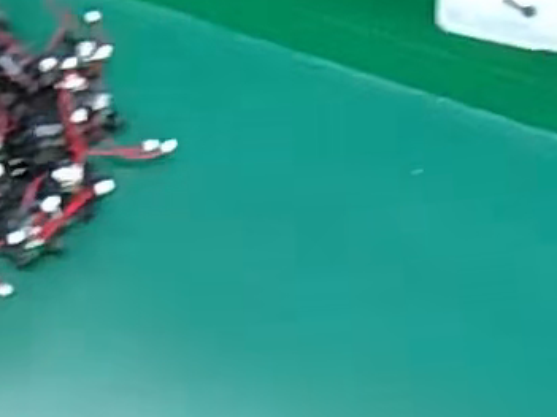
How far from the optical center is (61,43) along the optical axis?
18.58 inches

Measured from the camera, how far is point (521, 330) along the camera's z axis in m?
0.497

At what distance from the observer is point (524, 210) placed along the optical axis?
49.4 centimetres

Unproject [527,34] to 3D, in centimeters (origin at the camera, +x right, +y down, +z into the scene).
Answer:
(12.8, -9.0, 53.5)

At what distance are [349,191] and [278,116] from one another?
0.050 metres

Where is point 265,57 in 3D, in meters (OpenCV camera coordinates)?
(-0.006, -0.072, 0.489)

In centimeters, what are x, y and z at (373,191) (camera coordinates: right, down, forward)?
(4.5, -0.9, 49.5)

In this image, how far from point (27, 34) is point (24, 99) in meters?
0.065

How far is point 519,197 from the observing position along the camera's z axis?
0.493 metres

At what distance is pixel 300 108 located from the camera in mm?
487

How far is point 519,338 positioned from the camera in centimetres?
49.7

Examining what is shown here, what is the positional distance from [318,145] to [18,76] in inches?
5.68

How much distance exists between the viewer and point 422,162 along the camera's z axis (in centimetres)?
49.2

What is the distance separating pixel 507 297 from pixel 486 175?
0.058 m

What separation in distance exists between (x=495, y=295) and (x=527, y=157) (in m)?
0.067

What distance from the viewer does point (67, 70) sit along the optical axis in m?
0.447

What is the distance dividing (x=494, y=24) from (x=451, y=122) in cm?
7.6

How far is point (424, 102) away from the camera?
1.607ft
